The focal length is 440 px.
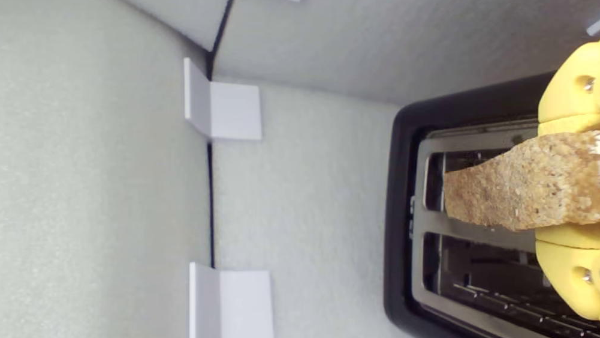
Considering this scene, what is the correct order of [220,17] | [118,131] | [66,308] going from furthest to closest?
[220,17], [118,131], [66,308]

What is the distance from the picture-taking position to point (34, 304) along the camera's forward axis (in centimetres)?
27.8

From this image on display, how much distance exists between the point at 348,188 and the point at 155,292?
0.291 meters

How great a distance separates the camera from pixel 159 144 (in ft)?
1.411

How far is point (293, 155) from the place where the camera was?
56.7 centimetres

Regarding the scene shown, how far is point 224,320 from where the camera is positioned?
45.4 centimetres

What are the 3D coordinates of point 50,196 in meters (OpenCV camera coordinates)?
(-0.175, 0.019, 0.312)

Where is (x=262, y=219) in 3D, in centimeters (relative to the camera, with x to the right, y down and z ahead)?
(-4.5, 5.9, 51.9)

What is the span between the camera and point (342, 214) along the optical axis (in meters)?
0.563

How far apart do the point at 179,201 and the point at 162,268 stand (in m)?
0.075

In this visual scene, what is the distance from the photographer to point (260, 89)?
1.910 ft

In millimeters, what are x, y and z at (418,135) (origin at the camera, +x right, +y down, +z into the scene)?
(120, -33, 453)

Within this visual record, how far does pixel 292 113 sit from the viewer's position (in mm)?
589

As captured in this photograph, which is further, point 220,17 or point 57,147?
point 220,17

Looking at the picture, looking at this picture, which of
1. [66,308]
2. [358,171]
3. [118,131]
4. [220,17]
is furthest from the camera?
[358,171]

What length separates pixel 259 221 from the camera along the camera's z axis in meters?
0.517

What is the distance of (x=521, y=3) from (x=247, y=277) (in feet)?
1.383

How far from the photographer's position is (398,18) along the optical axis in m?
0.500

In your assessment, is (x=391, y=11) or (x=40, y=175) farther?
(x=391, y=11)

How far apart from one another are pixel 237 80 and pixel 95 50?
0.206m

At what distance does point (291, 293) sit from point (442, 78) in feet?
1.161

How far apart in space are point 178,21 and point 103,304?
0.308 m
